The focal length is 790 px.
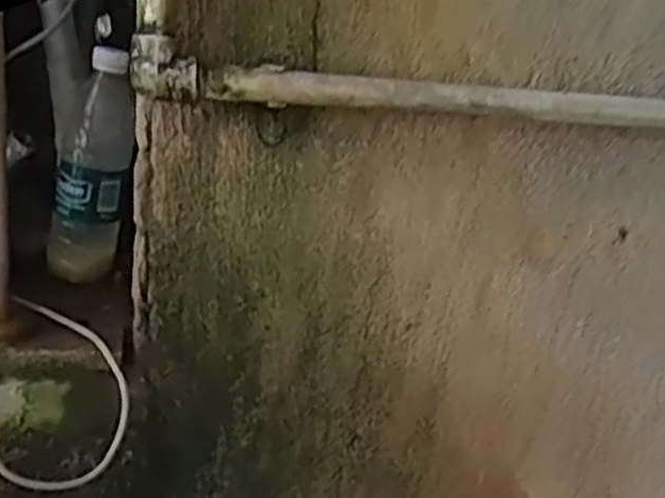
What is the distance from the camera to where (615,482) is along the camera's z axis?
0.804m

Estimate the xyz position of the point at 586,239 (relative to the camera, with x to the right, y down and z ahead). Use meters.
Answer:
(0.240, -0.009, 0.734)

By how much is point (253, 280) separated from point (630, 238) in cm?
35.7

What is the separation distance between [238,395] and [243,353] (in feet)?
0.127

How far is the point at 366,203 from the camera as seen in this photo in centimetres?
66.7

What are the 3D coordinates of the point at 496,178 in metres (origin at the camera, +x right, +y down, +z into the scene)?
(0.145, -0.063, 0.693)

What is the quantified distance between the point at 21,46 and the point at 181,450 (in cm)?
39.6

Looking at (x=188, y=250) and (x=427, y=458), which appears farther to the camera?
(x=427, y=458)

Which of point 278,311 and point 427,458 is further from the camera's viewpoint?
point 427,458

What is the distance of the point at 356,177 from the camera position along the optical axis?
25.97 inches

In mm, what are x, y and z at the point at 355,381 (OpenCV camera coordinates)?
(21, 119, 708)

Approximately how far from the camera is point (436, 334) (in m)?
0.716

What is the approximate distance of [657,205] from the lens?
2.414 feet

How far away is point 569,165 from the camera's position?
27.43 inches

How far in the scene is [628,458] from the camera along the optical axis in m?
0.804

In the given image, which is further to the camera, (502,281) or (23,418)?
(502,281)

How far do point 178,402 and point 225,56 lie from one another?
0.953ft

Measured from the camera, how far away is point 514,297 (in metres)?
0.730

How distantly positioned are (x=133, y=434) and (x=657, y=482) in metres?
0.551

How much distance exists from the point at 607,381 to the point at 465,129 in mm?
305

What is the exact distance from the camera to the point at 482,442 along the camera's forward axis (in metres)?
0.754
